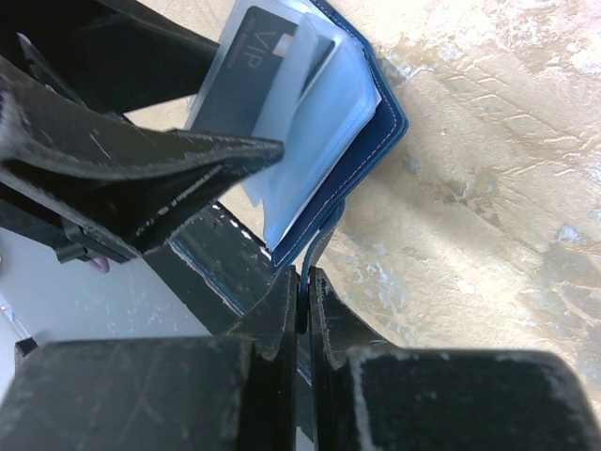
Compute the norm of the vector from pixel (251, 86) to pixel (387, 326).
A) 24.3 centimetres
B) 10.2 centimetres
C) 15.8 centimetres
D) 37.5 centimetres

C

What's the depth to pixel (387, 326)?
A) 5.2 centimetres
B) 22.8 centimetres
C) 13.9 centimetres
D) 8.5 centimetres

B

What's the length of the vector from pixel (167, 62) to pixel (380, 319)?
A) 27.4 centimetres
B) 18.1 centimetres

B

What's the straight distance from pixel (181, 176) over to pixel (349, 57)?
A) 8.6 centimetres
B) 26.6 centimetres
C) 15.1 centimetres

A

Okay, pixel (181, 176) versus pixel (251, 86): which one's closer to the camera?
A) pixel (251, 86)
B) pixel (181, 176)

B

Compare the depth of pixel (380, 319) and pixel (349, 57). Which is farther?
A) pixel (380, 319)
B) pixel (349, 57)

A

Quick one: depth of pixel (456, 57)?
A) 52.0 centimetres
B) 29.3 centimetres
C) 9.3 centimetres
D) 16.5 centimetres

D

